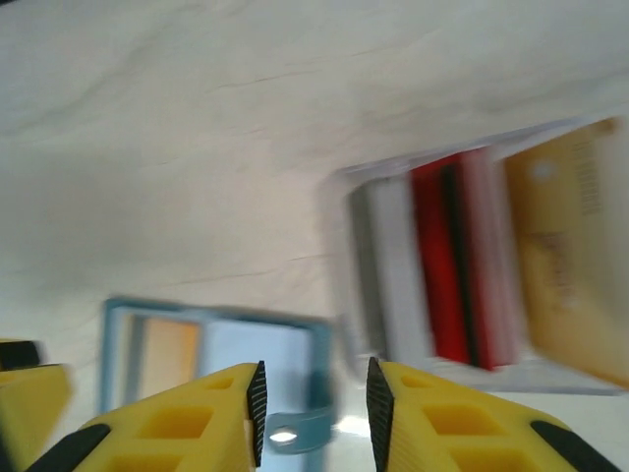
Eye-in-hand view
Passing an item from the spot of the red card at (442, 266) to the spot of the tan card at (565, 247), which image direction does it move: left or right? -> Right.
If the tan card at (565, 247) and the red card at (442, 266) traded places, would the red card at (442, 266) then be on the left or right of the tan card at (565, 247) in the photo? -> Right.
